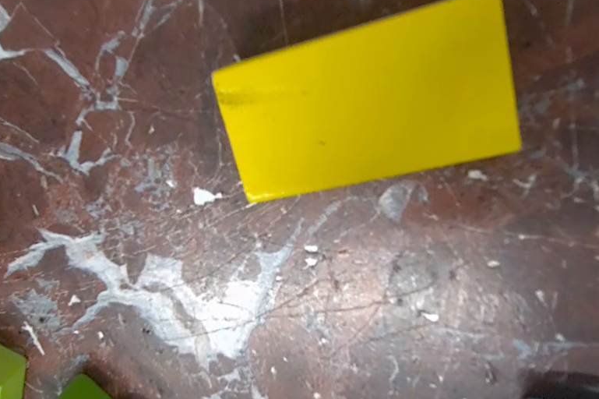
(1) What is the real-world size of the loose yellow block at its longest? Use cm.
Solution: My estimate is 6.0 cm.
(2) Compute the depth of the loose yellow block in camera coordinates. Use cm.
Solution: It's about 10.9 cm away.
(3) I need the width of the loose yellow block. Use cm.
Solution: It's about 3.0 cm across.
